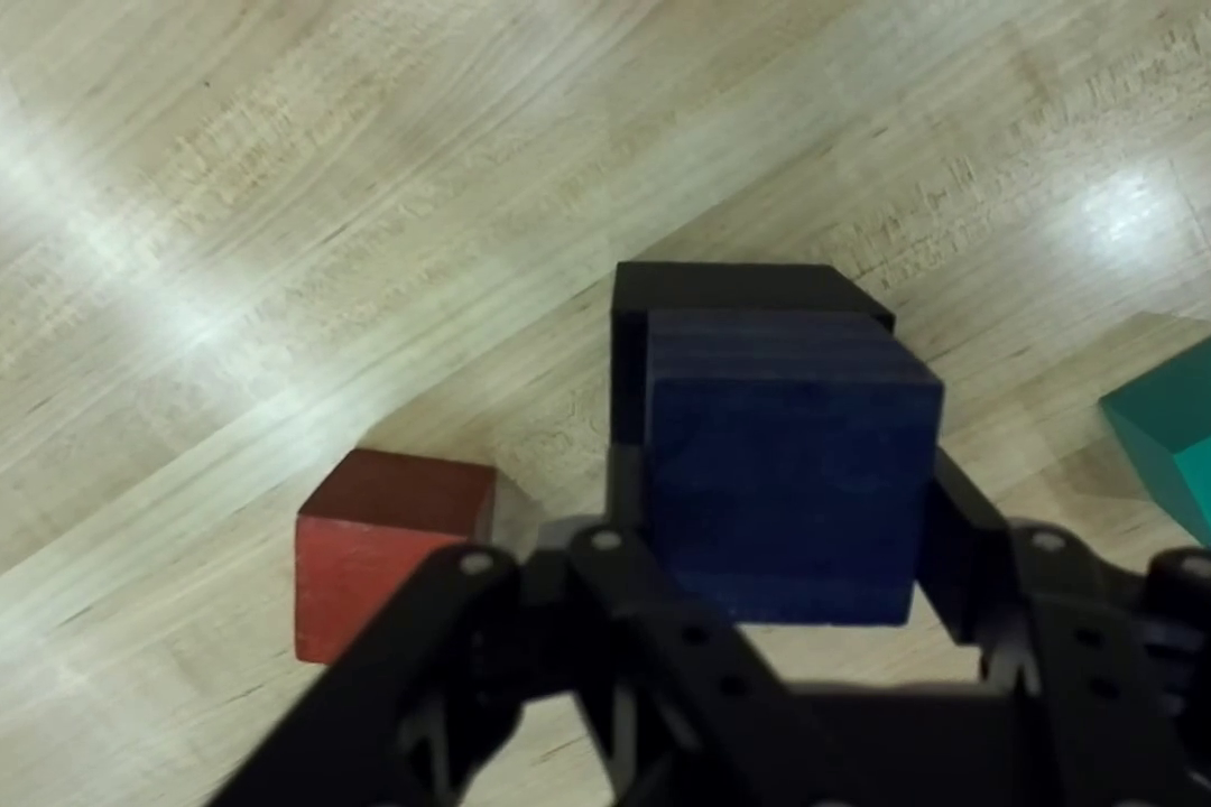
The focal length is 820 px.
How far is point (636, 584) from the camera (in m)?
0.109
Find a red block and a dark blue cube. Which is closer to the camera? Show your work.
Red block: at (396, 506), depth ≈ 24.6 cm
Dark blue cube: at (794, 399), depth ≈ 14.7 cm
Comparison: 14.7 < 24.6
Answer: dark blue cube
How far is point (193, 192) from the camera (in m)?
0.254
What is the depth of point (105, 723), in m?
0.323
